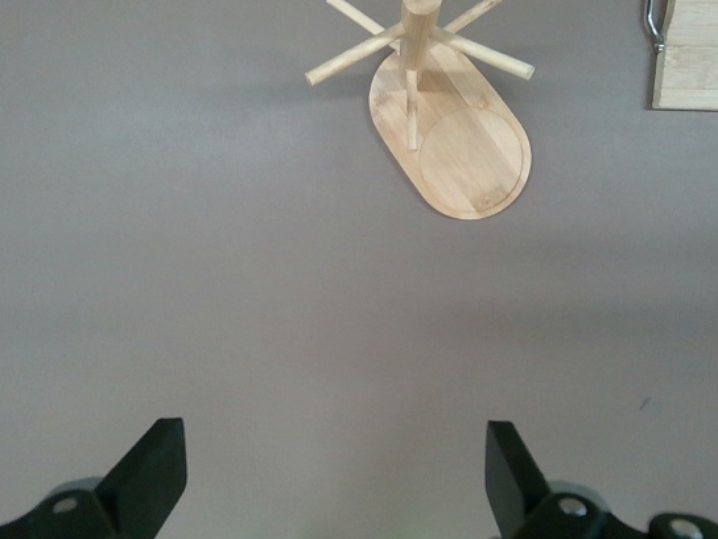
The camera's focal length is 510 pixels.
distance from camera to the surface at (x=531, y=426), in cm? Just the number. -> 65.4
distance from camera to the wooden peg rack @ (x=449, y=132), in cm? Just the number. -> 58.3
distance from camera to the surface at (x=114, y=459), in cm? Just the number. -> 69.7
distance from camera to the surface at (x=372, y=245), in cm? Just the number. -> 62.3
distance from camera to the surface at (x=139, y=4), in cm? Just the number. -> 58.9
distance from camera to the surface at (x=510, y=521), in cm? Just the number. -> 12.6
